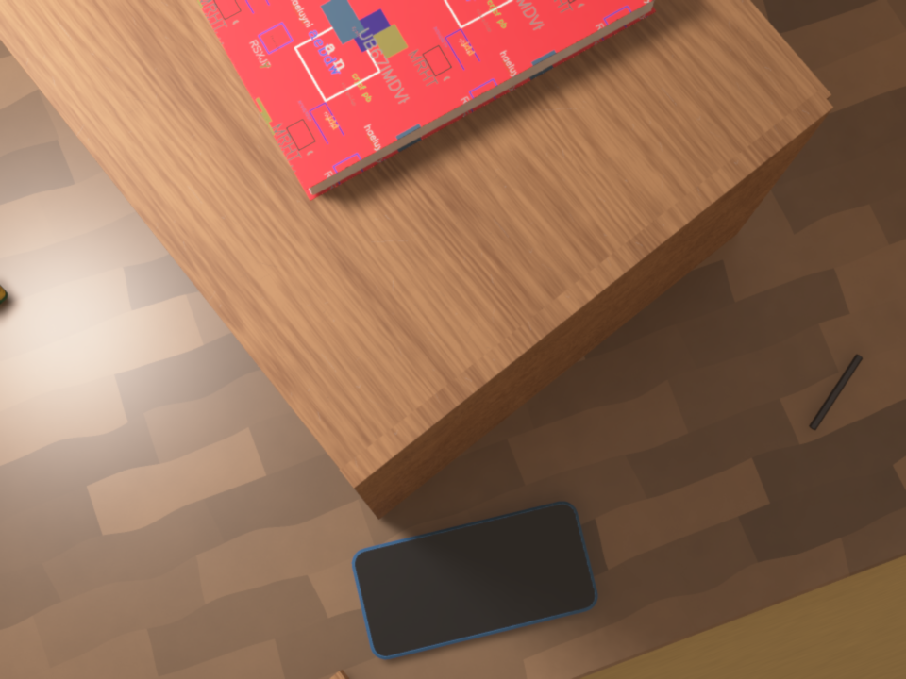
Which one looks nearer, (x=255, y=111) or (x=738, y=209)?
(x=255, y=111)

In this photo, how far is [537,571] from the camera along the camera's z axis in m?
1.08

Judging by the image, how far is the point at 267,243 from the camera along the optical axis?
829mm

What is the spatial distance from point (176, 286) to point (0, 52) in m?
0.20

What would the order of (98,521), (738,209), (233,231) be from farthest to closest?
(98,521)
(738,209)
(233,231)

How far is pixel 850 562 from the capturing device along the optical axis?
3.573 ft

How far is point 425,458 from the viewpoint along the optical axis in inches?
37.14

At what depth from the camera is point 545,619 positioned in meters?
1.08

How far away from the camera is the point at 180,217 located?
83.1 centimetres

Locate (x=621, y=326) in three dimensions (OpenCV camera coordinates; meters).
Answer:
(0.108, -0.008, 1.112)

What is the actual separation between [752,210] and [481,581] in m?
0.28

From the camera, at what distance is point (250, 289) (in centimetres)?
82.5

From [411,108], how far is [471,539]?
0.36 m

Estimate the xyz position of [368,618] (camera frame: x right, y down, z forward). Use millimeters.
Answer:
(-53, 173, 1075)

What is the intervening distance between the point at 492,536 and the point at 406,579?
0.06 metres

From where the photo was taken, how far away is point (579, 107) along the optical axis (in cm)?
83.9

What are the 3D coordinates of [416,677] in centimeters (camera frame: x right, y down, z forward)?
(-2.3, 21.1, 107.8)

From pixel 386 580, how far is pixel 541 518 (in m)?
0.10

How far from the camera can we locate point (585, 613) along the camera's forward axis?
42.67 inches

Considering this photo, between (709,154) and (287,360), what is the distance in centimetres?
22.6

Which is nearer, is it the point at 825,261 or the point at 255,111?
the point at 255,111

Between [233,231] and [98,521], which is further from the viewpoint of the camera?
[98,521]

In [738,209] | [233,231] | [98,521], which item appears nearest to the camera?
[233,231]
